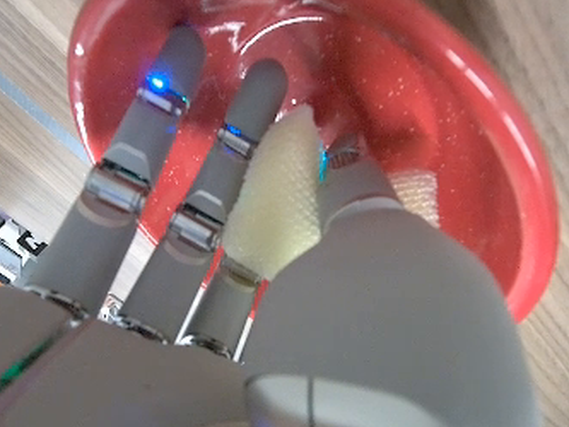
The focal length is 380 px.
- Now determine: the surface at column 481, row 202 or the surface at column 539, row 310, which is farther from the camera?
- The surface at column 539, row 310
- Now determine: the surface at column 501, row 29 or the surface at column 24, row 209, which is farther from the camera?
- The surface at column 24, row 209
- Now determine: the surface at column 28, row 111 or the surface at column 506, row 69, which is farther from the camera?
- The surface at column 28, row 111
